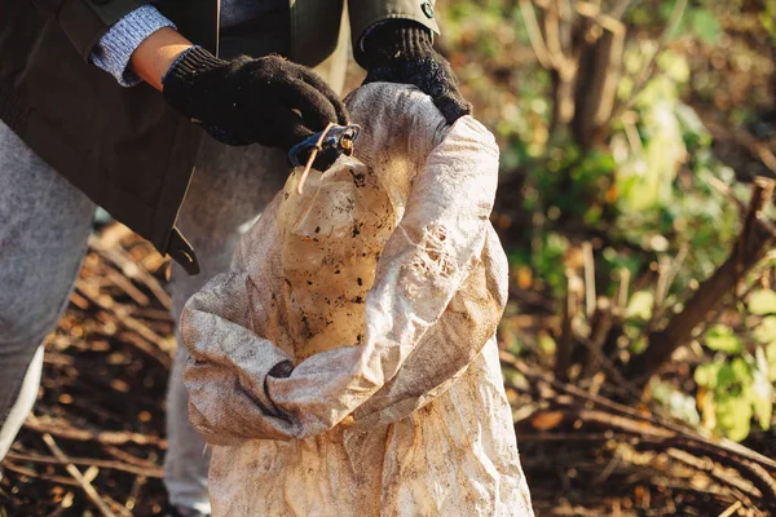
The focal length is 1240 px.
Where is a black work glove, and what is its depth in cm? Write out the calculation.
Location: (252, 98)
Endpoints: (164, 83), (348, 116)
Span in pixels = sqrt((348 - 164)^2 + (116 - 83)^2) = 187 px
Actual span ≈ 17.0 cm
Distance = focal length * actual span / span in pixels = 1240 * 17.0 / 187 = 112.7 cm
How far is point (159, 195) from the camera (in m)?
1.28
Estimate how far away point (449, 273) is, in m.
1.06
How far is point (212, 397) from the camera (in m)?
1.11
